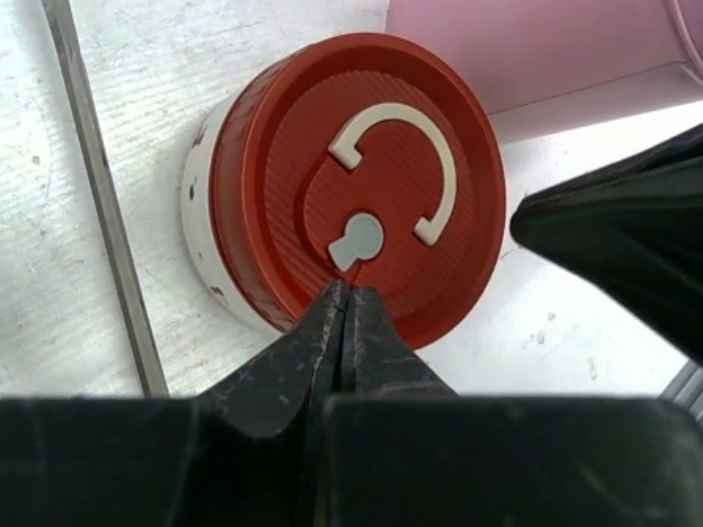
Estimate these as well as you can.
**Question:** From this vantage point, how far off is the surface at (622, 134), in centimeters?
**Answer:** approx. 40.5 centimeters

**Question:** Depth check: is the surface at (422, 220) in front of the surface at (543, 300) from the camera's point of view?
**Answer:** yes

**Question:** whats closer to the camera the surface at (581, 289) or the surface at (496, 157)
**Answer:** the surface at (496, 157)

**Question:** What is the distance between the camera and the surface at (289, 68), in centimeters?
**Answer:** approx. 19.8 centimeters

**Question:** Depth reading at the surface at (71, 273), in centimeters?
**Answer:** approx. 22.3 centimeters

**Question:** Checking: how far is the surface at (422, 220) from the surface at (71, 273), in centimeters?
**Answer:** approx. 12.8 centimeters

